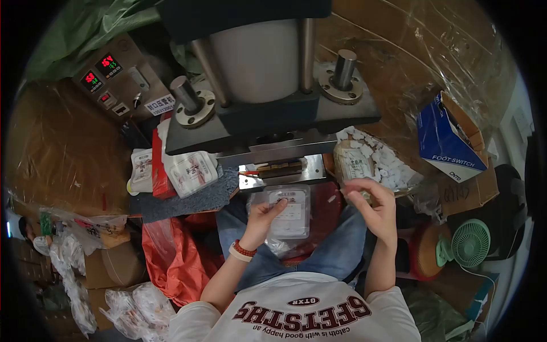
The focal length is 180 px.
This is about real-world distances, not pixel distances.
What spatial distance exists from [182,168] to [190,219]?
332 mm

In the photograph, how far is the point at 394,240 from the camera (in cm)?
23.9

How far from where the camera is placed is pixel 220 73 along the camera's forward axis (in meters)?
0.11

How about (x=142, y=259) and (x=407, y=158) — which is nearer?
(x=407, y=158)

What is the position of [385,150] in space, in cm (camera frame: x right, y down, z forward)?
(30.3, -7.0, 39.3)

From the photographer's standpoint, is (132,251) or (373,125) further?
(132,251)

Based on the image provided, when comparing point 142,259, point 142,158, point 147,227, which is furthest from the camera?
point 142,259

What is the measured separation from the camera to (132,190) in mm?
428

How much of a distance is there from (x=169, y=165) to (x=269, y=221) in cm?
30.9

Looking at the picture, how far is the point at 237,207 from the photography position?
1.960 ft

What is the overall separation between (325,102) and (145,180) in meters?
0.53

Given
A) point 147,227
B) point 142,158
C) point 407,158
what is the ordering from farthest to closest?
point 147,227
point 142,158
point 407,158

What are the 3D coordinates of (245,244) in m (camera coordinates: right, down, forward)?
(-0.057, 0.147, 0.361)

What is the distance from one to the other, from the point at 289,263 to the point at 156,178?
51.7 centimetres

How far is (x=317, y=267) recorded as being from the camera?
0.49 metres

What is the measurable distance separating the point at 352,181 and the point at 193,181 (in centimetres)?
38.7

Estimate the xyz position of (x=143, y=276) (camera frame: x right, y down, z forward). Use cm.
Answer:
(-74.0, 57.7, 68.9)

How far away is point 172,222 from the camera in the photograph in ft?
1.94

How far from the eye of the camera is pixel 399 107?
21.8cm

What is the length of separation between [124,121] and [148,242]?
0.53 meters

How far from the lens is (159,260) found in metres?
0.61

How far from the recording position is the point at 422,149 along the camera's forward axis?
0.17 meters
